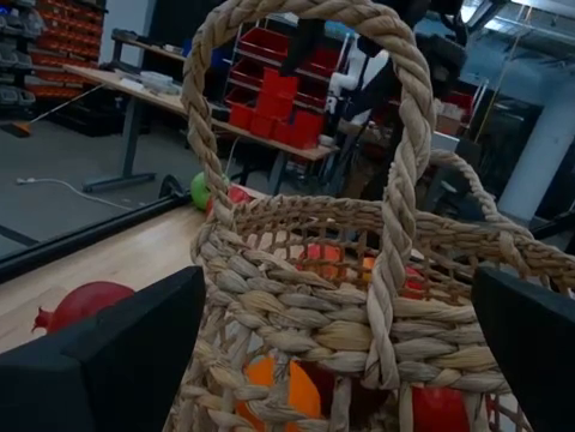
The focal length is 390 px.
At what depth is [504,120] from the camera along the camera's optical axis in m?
4.87

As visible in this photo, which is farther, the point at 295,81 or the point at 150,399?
the point at 295,81

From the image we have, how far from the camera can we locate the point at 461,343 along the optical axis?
0.423 feet

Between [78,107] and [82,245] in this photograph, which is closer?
[82,245]

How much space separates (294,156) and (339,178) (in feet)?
1.50

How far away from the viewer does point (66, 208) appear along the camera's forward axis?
102.64 inches

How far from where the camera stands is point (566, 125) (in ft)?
15.57

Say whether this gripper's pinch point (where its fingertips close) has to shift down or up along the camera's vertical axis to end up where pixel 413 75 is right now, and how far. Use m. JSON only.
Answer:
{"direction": "up", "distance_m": 0.070}

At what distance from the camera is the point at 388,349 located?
0.12m

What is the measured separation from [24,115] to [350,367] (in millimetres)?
4917

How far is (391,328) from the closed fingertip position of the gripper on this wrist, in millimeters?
34

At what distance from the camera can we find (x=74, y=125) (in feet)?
13.79

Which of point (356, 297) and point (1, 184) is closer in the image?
point (356, 297)

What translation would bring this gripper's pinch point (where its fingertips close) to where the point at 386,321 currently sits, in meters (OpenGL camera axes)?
(0.017, -0.015, -0.019)

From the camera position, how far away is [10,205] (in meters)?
2.43

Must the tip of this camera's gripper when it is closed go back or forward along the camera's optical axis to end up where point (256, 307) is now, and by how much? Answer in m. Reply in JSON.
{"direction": "forward", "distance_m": 0.046}

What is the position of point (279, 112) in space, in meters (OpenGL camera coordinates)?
(-0.042, 0.599, -2.256)

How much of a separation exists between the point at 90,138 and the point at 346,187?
2.95 metres

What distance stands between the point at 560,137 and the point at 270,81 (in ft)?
14.52

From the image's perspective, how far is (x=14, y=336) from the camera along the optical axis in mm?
361

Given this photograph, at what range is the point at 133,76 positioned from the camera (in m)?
3.10

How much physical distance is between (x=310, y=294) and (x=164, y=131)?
200.99 inches

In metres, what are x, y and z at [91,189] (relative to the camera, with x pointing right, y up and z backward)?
(-1.453, 0.200, -2.961)

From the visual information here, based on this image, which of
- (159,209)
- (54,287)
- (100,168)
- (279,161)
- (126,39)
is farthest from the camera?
(126,39)

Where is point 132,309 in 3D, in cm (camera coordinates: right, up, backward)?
(-3.1, -1.9, -7.9)

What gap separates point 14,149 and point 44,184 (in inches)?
30.54

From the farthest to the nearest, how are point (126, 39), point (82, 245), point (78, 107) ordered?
point (126, 39) → point (78, 107) → point (82, 245)
